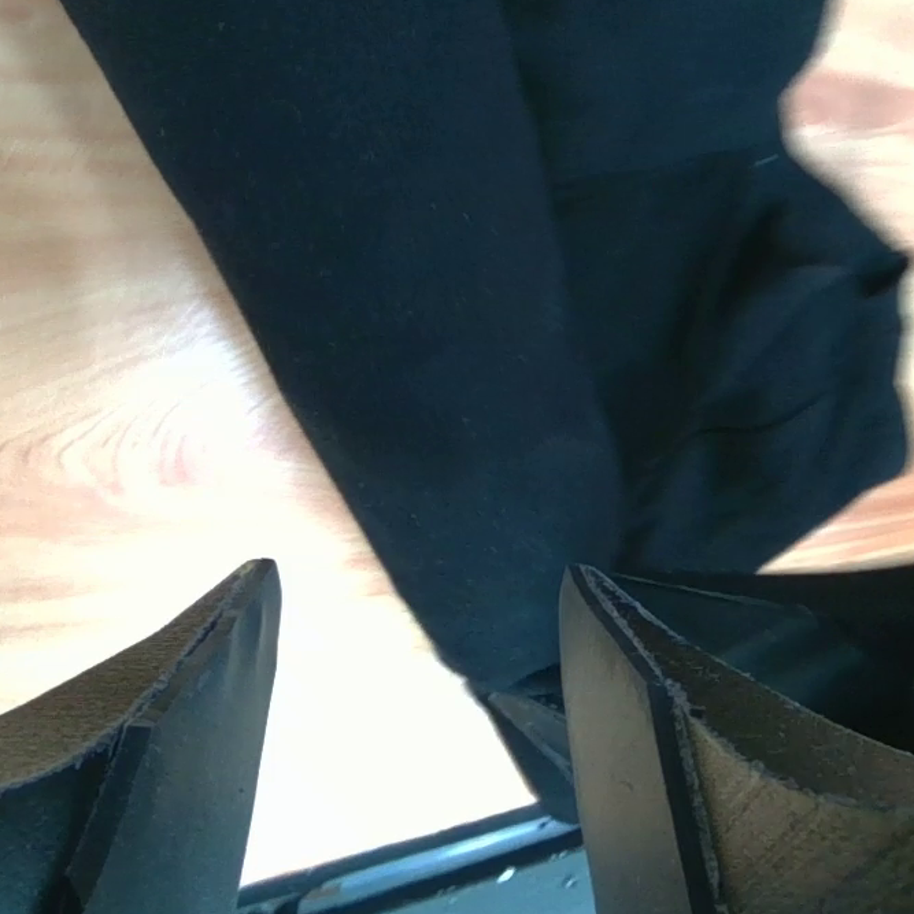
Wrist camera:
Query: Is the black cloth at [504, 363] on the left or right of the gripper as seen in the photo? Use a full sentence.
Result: Relative to the gripper, the black cloth at [504, 363] is on the right.
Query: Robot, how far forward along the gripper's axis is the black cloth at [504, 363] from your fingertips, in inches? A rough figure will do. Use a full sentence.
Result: To be level with the black cloth at [504, 363], the gripper must still advance 2 inches.
